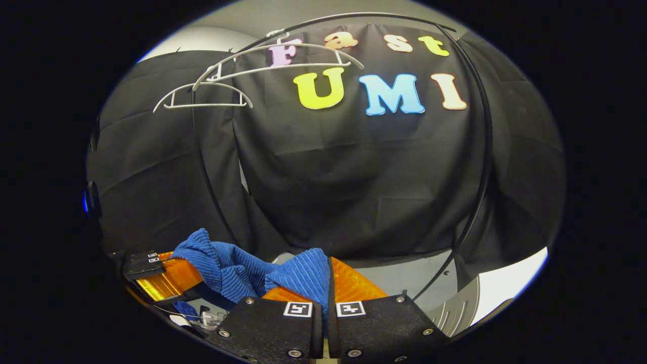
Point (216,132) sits 81 cm from the camera.
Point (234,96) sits 85 cm from the camera.
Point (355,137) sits 82 cm from the camera.
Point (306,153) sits 89 cm from the camera.
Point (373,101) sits 74 cm from the camera.
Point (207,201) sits 77 cm from the camera.
